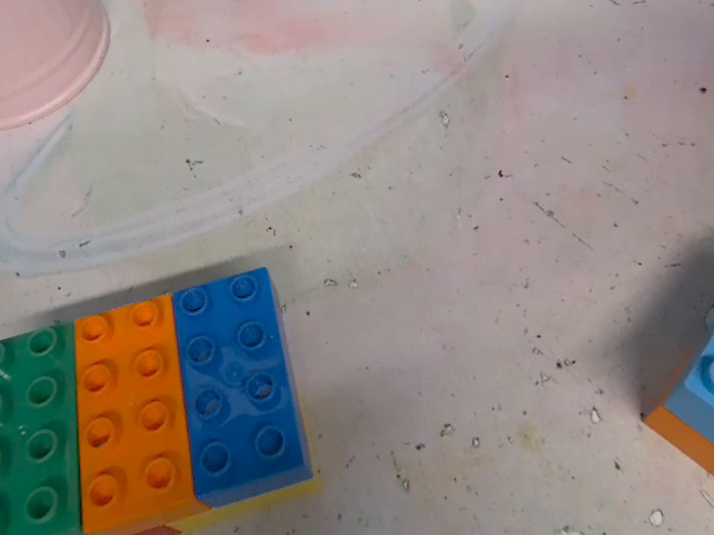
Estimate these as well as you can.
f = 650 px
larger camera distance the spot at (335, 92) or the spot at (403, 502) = the spot at (335, 92)
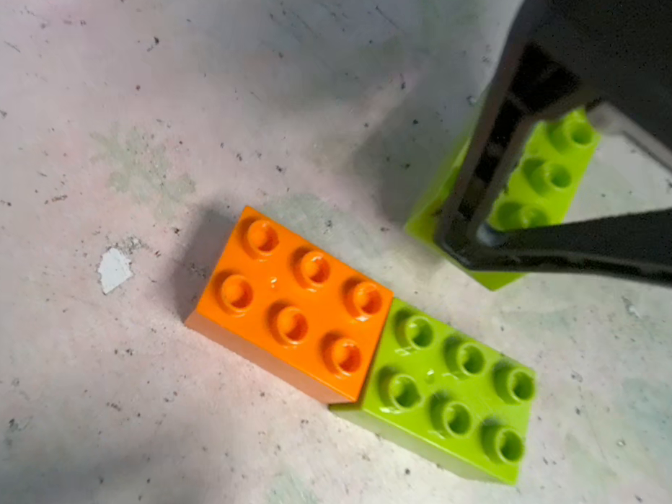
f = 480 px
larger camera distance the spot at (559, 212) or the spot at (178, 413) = the spot at (559, 212)
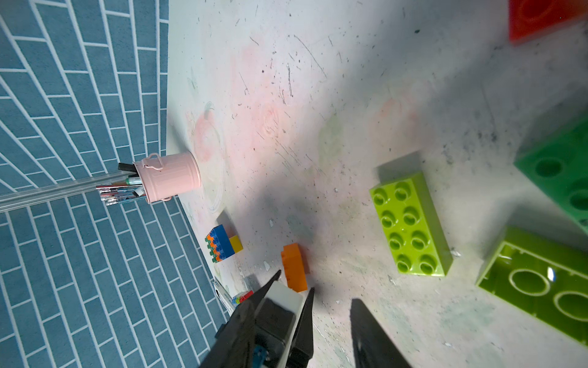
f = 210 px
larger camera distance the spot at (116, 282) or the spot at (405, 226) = the spot at (116, 282)
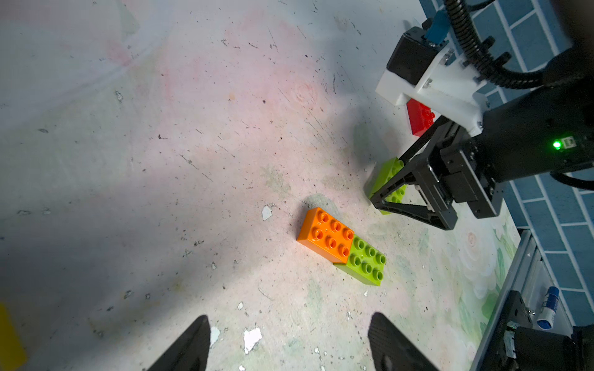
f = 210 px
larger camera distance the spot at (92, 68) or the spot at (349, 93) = the spot at (349, 93)
